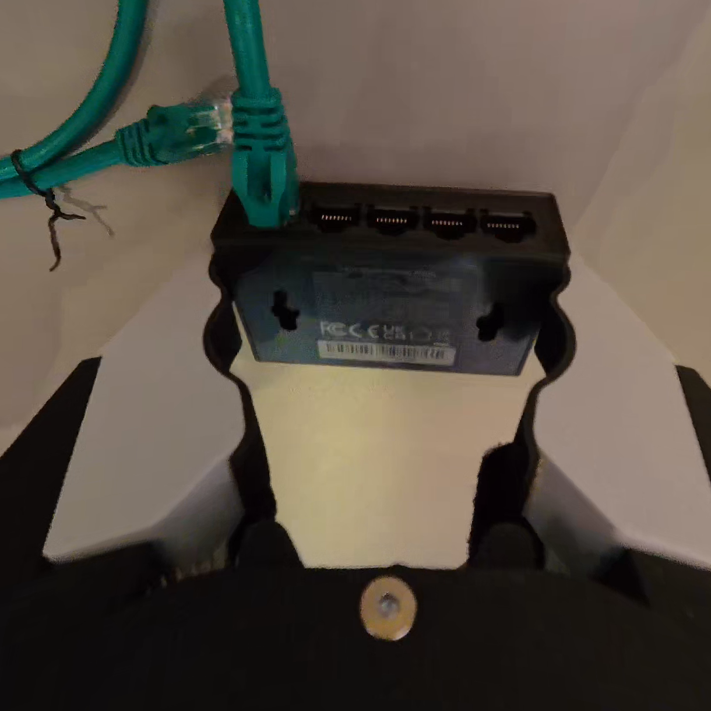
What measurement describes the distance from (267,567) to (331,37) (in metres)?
0.119

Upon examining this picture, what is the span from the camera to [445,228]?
113 millimetres

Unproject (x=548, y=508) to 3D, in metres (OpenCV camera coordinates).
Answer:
(0.029, 0.022, 0.072)

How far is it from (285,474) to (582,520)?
165 mm

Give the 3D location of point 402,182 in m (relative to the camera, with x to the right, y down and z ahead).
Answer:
(0.015, -0.053, 0.134)

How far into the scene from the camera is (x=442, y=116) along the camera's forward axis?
0.121 meters

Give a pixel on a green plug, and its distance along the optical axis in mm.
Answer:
(263, 173), 100 mm

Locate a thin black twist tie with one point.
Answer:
(28, 180)

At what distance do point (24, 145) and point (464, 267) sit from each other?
135 millimetres

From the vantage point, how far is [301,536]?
0.798 feet

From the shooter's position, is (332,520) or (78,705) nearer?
(78,705)

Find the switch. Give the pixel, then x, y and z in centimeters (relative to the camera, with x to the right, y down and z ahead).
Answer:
[389,270], at (0.9, -2.1, 11.1)

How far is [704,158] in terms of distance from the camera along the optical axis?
0.394ft

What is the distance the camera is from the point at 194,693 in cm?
5.0

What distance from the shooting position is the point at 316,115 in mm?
125

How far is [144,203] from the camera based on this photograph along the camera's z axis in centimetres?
14.6

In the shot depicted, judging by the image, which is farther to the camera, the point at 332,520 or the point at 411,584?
the point at 332,520

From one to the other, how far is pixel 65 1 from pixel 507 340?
0.146 meters

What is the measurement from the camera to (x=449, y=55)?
0.111 metres
